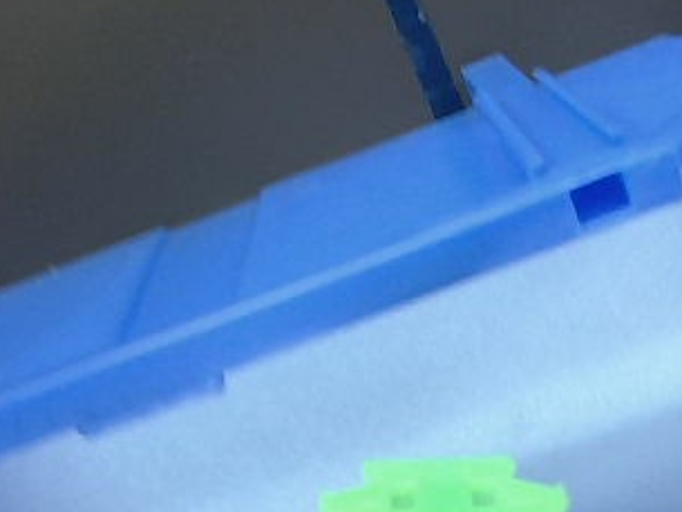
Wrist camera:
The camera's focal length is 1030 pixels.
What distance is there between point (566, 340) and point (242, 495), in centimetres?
About 11.7 cm.
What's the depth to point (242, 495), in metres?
About 0.345 m.
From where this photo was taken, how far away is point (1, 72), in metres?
About 0.322 m.
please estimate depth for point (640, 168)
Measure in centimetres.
About 18.9 cm.
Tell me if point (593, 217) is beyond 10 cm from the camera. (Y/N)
Y.
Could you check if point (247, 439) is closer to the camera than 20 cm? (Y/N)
N.
